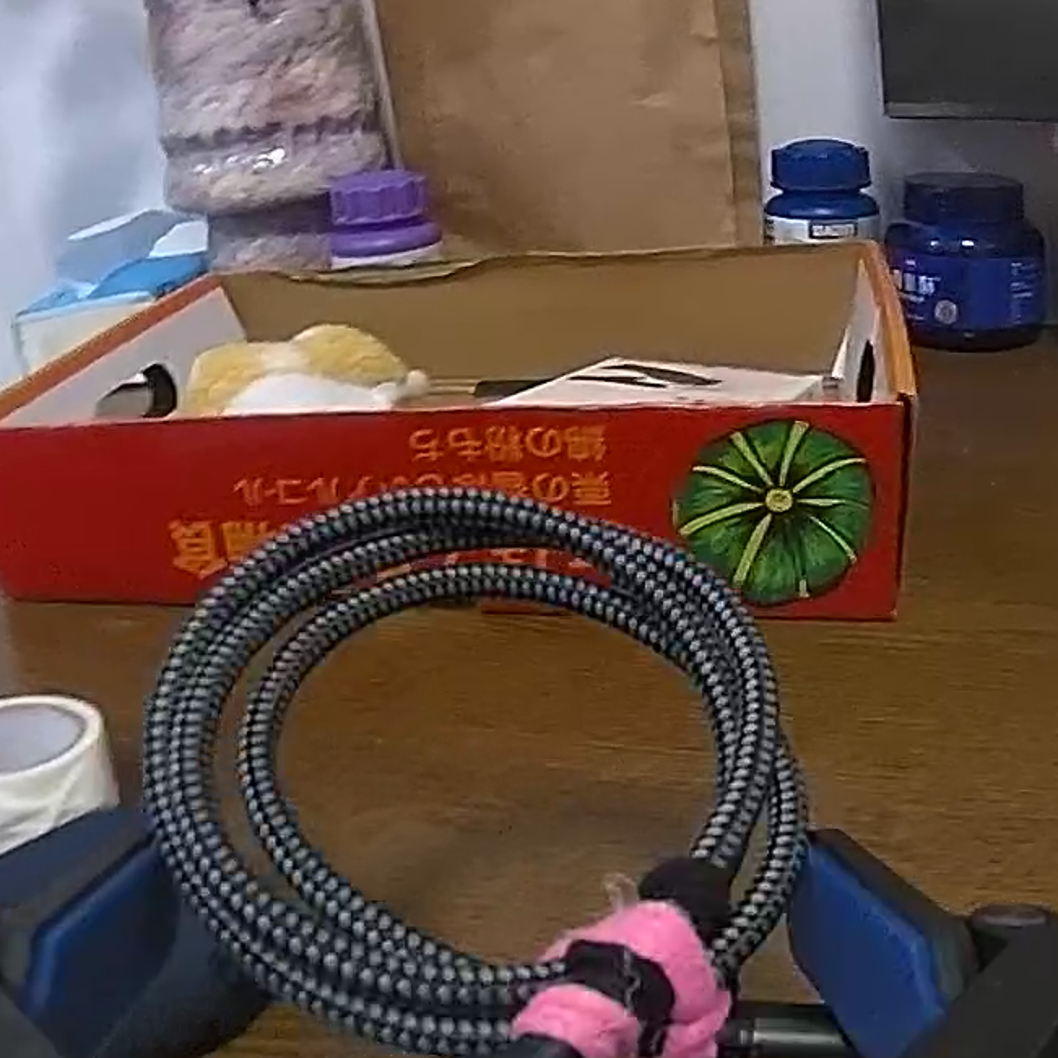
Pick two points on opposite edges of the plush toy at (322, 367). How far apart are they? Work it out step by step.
Physical size ≈ 9.4 cm
Edge pixels: (191, 372), (405, 364)
Size in pixels = sqrt((405 - 191)^2 + (372 - 364)^2) = 214 px
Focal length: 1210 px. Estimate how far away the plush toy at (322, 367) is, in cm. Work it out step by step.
Depth = focal length * physical size / size in pixels = 1210 * 9.4 / 214 = 53.1 cm
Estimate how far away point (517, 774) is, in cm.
30.7
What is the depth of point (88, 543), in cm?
41.2
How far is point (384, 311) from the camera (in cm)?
58.4
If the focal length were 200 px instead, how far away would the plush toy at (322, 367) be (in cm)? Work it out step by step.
Depth = focal length * physical size / size in pixels = 200 * 9.4 / 214 = 8.8 cm
